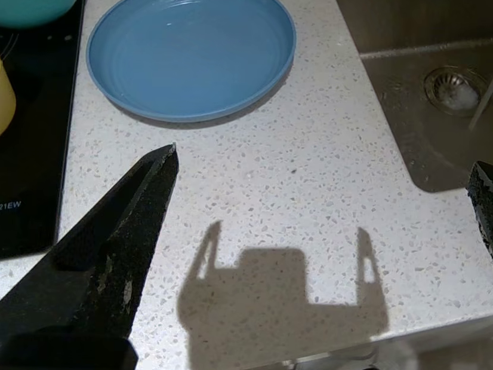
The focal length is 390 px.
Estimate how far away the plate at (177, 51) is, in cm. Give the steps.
Physical size ~ 19.7 cm
Edge pixels: (87, 61), (295, 38)
Apparent size = sqrt((295 - 87)**2 + (61 - 38)**2) = 209 px
Distance = focal length * physical size / apparent size = 390 * 19.7 / 209 = 36.8 cm
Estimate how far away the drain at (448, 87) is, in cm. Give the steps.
Physical size ~ 10.2 cm
Edge pixels: (426, 77), (478, 101)
Apparent size = sqrt((478 - 426)**2 + (101 - 77)**2) = 57 px
Distance = focal length * physical size / apparent size = 390 * 10.2 / 57 = 69.8 cm
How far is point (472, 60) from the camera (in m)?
0.74
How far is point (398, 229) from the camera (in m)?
0.31
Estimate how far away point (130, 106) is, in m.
0.34
